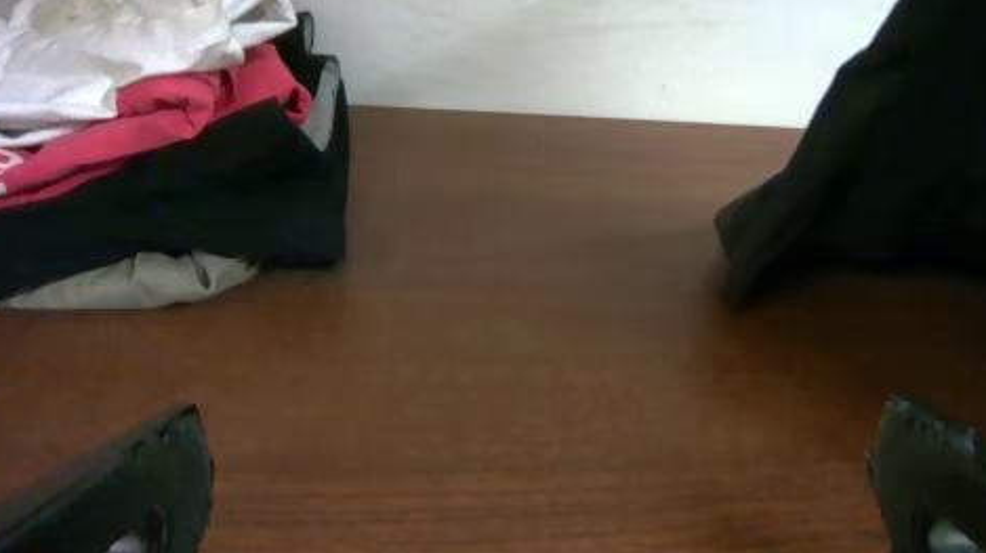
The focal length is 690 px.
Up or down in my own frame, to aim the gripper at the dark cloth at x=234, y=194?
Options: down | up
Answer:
down
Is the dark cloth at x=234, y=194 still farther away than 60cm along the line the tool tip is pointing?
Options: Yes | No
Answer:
No
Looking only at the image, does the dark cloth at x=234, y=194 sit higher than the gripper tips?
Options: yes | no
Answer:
yes
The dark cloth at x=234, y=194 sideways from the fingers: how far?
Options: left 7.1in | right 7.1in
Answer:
left 7.1in
